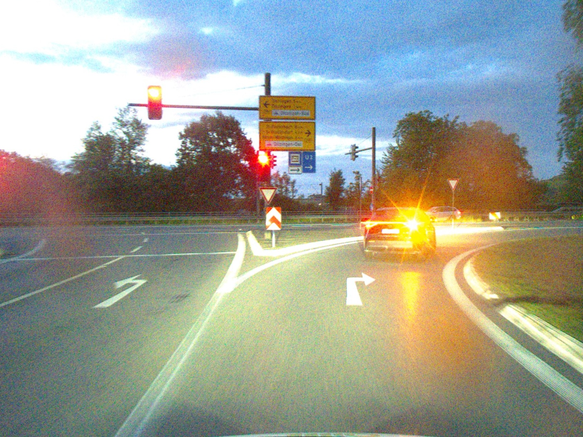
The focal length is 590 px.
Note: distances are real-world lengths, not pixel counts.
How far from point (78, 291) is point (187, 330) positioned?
5.05 metres

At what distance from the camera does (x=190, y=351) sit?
21.5 ft

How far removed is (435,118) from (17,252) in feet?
199

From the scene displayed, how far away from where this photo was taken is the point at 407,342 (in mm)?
7150

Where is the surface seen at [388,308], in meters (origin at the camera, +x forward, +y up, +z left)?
(9.64, -1.41, -1.60)

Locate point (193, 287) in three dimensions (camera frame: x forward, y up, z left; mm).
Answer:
(12113, -1341, 2010)

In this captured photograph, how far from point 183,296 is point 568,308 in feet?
21.3

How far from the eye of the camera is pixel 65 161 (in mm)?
61168

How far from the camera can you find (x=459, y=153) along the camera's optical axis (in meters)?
70.5

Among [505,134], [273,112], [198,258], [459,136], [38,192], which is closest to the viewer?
[198,258]

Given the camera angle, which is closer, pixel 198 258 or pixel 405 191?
pixel 198 258

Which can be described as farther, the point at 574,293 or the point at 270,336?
the point at 574,293

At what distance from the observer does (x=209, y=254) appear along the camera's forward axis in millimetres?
20084

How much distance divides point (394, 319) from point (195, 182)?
5509cm

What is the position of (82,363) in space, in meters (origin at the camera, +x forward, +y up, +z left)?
(6.20, -1.45, 2.19)

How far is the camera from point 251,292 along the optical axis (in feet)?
36.0

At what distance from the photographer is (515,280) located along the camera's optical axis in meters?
12.3

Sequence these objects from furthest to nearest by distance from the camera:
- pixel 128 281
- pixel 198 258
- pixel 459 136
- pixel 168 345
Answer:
pixel 459 136 > pixel 198 258 > pixel 128 281 > pixel 168 345

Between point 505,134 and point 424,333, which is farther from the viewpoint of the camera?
point 505,134

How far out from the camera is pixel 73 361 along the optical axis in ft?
20.9

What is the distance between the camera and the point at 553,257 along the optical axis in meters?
19.1

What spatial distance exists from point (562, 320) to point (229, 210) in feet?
189

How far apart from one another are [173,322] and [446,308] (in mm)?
4393
